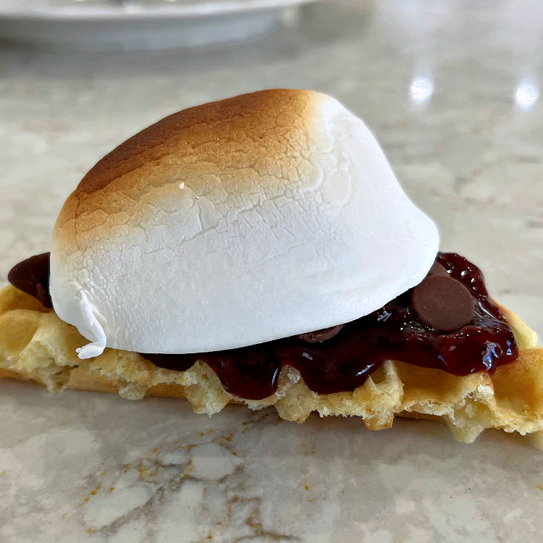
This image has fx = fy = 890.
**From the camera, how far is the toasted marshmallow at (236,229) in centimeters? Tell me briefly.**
Roughly 11.5 cm from the viewpoint.

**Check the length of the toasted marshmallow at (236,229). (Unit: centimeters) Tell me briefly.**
I'd put the toasted marshmallow at (236,229) at 4.7 cm.

